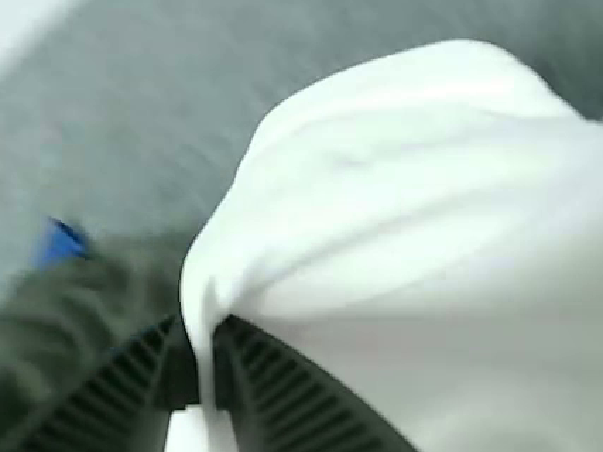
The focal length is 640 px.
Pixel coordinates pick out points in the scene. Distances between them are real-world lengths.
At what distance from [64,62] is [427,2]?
25.9cm

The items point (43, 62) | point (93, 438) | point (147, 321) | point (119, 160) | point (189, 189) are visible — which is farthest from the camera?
point (43, 62)

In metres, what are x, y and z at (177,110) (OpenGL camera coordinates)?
(-0.071, 0.066, -0.359)

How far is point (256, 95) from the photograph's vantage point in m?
0.331

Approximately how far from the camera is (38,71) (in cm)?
44.2

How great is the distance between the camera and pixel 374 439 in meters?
0.092

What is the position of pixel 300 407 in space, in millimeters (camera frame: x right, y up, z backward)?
(0, -29, -102)

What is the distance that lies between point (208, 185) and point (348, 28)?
10.5cm

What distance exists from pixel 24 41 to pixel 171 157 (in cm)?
20.0

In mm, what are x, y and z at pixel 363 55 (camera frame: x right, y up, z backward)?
(29, 80, -303)

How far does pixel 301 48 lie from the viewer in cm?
32.3

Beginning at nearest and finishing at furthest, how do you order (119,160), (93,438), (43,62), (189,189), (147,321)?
(93,438), (147,321), (189,189), (119,160), (43,62)

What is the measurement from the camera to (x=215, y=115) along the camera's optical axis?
342 millimetres

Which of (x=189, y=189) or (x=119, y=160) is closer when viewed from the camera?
(x=189, y=189)

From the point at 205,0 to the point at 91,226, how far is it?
15.0 cm

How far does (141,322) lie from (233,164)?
0.374 ft

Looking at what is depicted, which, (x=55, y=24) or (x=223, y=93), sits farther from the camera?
(x=55, y=24)

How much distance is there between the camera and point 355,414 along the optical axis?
0.321 feet

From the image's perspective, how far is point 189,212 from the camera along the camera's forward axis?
0.335m

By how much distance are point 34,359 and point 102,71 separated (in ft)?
0.760

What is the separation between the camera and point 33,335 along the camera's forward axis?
0.244m

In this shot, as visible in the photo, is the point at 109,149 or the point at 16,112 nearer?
the point at 109,149

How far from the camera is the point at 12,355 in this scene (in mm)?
230
